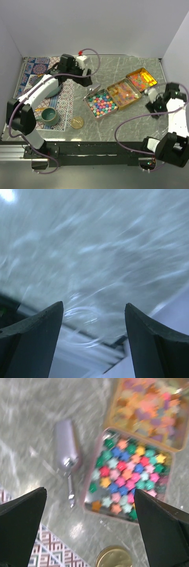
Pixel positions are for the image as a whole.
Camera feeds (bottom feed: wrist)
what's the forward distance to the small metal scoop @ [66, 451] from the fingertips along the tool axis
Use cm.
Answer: Roughly 14.7cm.
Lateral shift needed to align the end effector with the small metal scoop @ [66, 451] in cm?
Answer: That's 5.5cm left.
